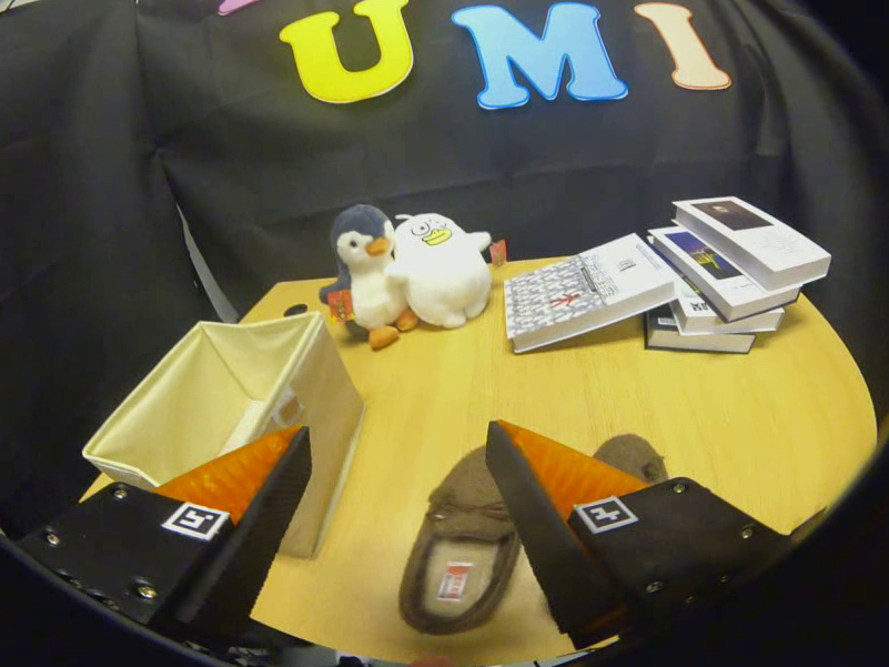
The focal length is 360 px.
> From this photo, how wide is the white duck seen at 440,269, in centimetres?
15.8 centimetres.
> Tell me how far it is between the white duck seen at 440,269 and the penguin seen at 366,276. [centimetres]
11.1 centimetres.
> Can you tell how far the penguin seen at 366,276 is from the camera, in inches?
21.7 inches.
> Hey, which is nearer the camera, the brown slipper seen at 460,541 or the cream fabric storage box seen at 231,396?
The brown slipper.
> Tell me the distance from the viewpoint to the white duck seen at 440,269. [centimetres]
53.3 centimetres.
